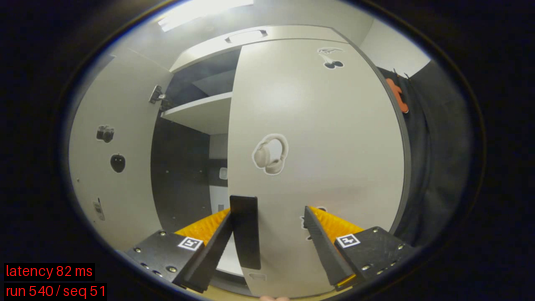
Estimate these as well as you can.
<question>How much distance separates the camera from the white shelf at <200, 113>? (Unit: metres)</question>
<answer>0.288</answer>
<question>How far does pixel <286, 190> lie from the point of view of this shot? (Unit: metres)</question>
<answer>0.157</answer>
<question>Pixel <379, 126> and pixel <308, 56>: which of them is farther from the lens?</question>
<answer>pixel <308, 56></answer>
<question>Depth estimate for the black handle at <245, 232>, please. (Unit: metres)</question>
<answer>0.129</answer>
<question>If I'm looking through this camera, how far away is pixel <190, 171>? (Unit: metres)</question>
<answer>0.387</answer>
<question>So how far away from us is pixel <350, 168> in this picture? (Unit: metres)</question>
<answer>0.144</answer>
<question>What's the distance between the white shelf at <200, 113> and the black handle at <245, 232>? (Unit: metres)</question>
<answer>0.303</answer>
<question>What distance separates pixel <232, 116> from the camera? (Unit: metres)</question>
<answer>0.178</answer>
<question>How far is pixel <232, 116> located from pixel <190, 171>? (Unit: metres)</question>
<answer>0.321</answer>
